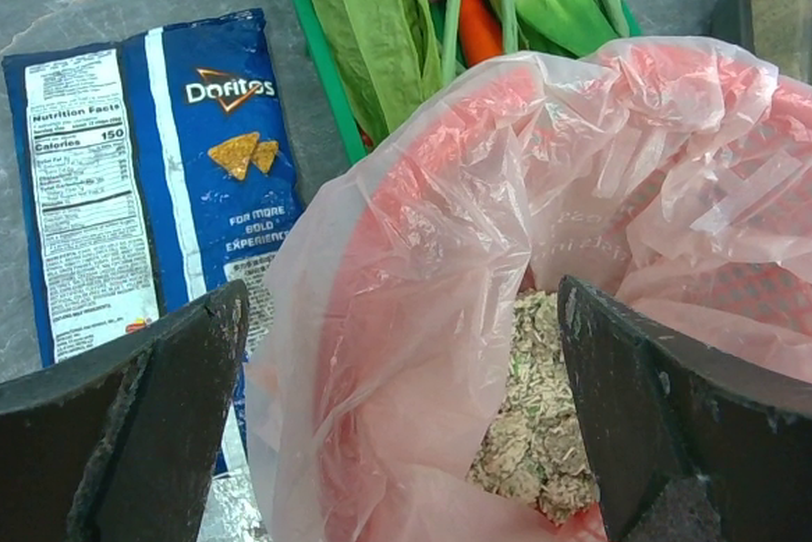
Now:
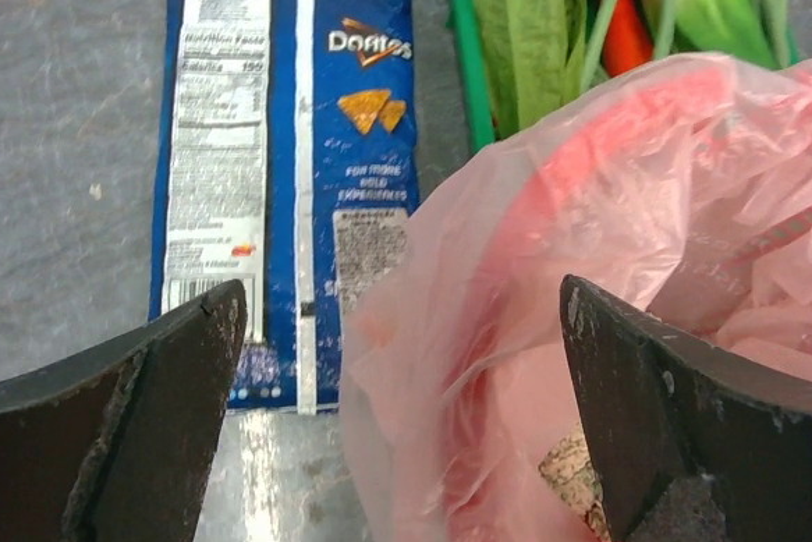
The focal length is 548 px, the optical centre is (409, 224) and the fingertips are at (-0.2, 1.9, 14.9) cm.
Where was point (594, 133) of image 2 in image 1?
[416, 154]
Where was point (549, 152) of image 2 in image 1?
[376, 182]
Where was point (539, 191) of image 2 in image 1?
[372, 223]
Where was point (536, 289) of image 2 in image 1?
[386, 321]
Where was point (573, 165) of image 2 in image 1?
[401, 190]
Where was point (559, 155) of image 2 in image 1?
[385, 184]
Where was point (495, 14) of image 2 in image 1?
[344, 38]
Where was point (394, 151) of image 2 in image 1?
[274, 191]
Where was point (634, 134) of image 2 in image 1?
[457, 146]
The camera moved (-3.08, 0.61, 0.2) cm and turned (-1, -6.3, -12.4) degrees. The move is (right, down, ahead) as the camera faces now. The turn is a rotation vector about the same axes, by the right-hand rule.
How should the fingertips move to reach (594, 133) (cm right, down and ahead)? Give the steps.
Same point in image 1: (416, 154)
Lens distortion: small
Corrected for the turn = (416, 154) rotated by (1, 6.3, 12.4) degrees = (492, 153)
Shift in x = 492 - 594 = -102 px
Pixels from centre = 492 - 409 = 83 px
Depth = (focal length × move right - pixels from centre × move ahead) / shift = (548 × (-3.08) - 83 × 0.2) / (-102) = (-1687.84 - 16.6) / (-102) = -1704.44 / (-102) = 16.7 cm
Right of the camera = (x - centre x) × depth / focal length = (594 - 409) × 16.7 / 548 = 5.6 cm
Down from the camera = (y - centre y) × depth / focal length = (133 - 224) × 16.7 / 548 = -2.8 cm
Offset = (right, down, depth) - fingertips = (5.6, -2.8, 16.7) - (-0.2, 1.9, 14.9) = (5.8, -4.7, 1.8) cm
Between the fingers? no
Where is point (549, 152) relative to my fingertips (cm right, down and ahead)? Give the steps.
Same point in image 1: (376, 182)
Lens distortion: small
Corrected for the turn = (376, 182) rotated by (1, 6.3, 12.4) degrees = (447, 173)
Shift in x = 447 - 549 = -102 px
Pixels from centre = 447 - 409 = 38 px
Depth = (focal length × move right - pixels from centre × move ahead) / shift = (548 × (-3.08) - 38 × 0.2) / (-102) = (-1687.84 - 7.6) / (-102) = -1695.44 / (-102) = 16.6 cm
Right of the camera = (x - centre x) × depth / focal length = (549 - 409) × 16.6 / 548 = 4.2 cm
Down from the camera = (y - centre y) × depth / focal length = (152 - 224) × 16.6 / 548 = -2.2 cm
Offset = (right, down, depth) - fingertips = (4.2, -2.2, 16.6) - (-0.2, 1.9, 14.9) = (4.4, -4.1, 1.7) cm
Between the fingers? no
